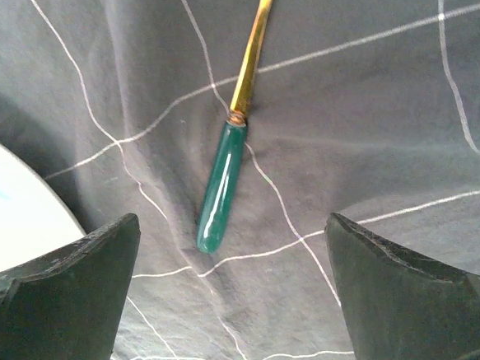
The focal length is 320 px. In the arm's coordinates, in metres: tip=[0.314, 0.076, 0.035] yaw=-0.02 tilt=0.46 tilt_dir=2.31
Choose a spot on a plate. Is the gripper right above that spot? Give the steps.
Plate: pixel (20, 219)
Where the gripper would land: (247, 189)
Offset right in the image ≈ -0.171 m
Offset up in the image ≈ -0.057 m
Image right, in the arm's axes = (cos(yaw), sin(yaw)) = (cos(-0.02), sin(-0.02)) = (1.000, -0.020)
Image up, in the arm's axes = (-sin(yaw), cos(yaw)) = (0.020, 1.000)
Move = offset right × image right + offset up × image up = -0.171 × (1.000, -0.020) + (-0.057) × (0.020, 1.000) = (-0.172, -0.054) m
Target = tip + move = (0.314, 0.076) + (-0.172, -0.054) = (0.142, 0.022) m
Length of the move = √((-0.172)² + (-0.054)²) = 0.180 m
Lined up (within 0.02 m)? 0.180 ≥ 0.02, so no
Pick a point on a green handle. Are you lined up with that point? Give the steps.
Green handle: pixel (221, 184)
Where the gripper would land: (247, 189)
Offset right in the image ≈ -0.012 m
Offset up in the image ≈ 0.004 m
Image right, in the arm's axes = (cos(yaw), sin(yaw)) = (cos(-0.02), sin(-0.02)) = (1.000, -0.020)
Image up, in the arm's axes = (-sin(yaw), cos(yaw)) = (0.020, 1.000)
Move = offset right × image right + offset up × image up = -0.012 × (1.000, -0.020) + 0.004 × (0.020, 1.000) = (-0.012, 0.004) m
Target = tip + move = (0.314, 0.076) + (-0.012, 0.004) = (0.302, 0.080) m
Length of the move = √((-0.012)² + 0.004²) = 0.013 m
Lined up (within 0.02 m)? 0.013 < 0.02, so yes
